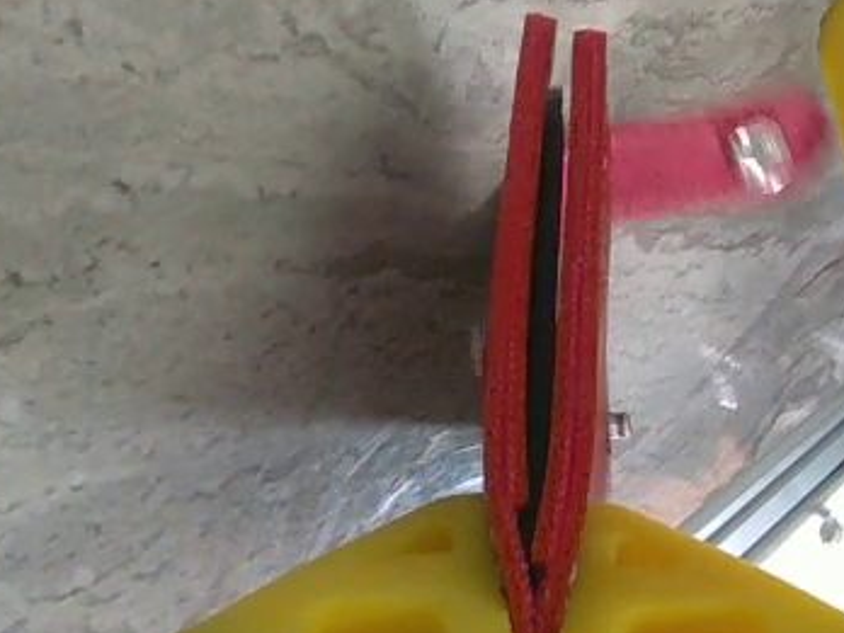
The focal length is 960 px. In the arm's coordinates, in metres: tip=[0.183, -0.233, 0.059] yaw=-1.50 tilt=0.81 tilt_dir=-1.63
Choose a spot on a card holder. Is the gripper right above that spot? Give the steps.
Card holder: pixel (546, 275)
Spot straight below the gripper: (254, 334)
Error right in the picture ≈ 0.009 m
Error up in the picture ≈ 0.026 m
Picture right, in the arm's axes = (cos(yaw), sin(yaw)) = (cos(-1.50), sin(-1.50)) = (0.071, -0.997)
Picture up, in the arm's axes = (-sin(yaw), cos(yaw)) = (0.997, 0.071)
Move = error right × picture right + error up × picture up = 0.009 × (0.071, -0.997) + 0.026 × (0.997, 0.071) = (0.027, -0.007) m
Goal = tip + move = (0.183, -0.233) + (0.027, -0.007) = (0.210, -0.240) m
Distance to move = √(0.027² + (-0.007)²) = 0.028 m
Lined up (within 0.02 m)? 0.028 ≥ 0.02, so no
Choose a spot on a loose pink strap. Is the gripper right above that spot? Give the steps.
Loose pink strap: pixel (682, 158)
Spot straight below the gripper: (254, 334)
Error right in the picture ≈ 0.090 m
Error up in the picture ≈ -0.008 m (as if seen from straight overhead; perspective puts the point's pixel above the landing spot)
Picture right, in the arm's axes = (cos(yaw), sin(yaw)) = (cos(-1.50), sin(-1.50)) = (0.071, -0.997)
Picture up, in the arm's axes = (-sin(yaw), cos(yaw)) = (0.997, 0.071)
Move = error right × picture right + error up × picture up = 0.090 × (0.071, -0.997) + (-0.008) × (0.997, 0.071) = (-0.002, -0.090) m
Goal = tip + move = (0.183, -0.233) + (-0.002, -0.090) = (0.181, -0.323) m
Distance to move = √((-0.002)² + (-0.090)²) = 0.090 m
Lined up (within 0.02 m)? 0.090 ≥ 0.02, so no
